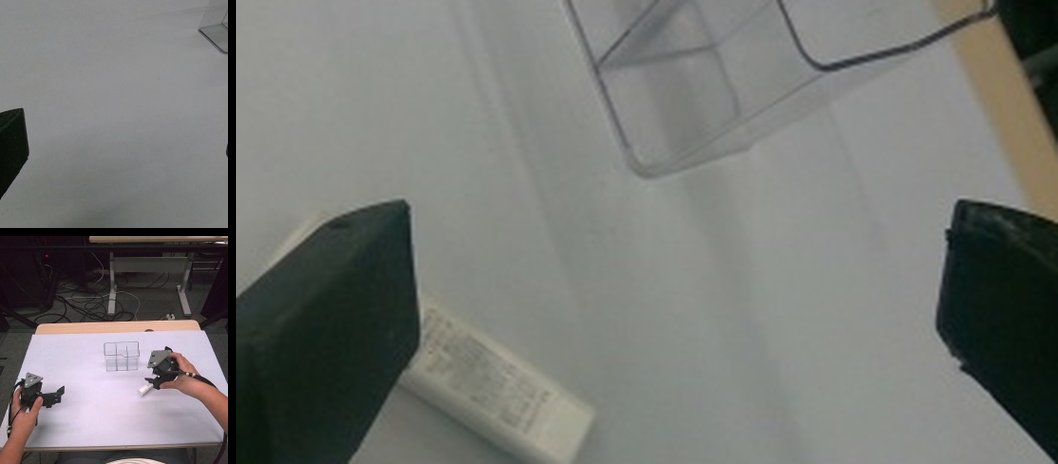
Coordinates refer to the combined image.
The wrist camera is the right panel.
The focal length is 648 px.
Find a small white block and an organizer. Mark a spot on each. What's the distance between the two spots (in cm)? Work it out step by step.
Small white block: pixel (501, 400), depth ≈ 16.1 cm
Organizer: pixel (733, 3), depth ≈ 16.3 cm
Gap across the image ≈ 11.5 cm
Depth gap = 16.3 - 16.1 = 0.2 cm
Straight-line distance = √(gap across the image² + depth gap²) = √(11.5² + 0.2²) = 11.5 cm
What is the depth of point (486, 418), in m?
0.158
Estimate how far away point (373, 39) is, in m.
0.194
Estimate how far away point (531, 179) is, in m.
0.205
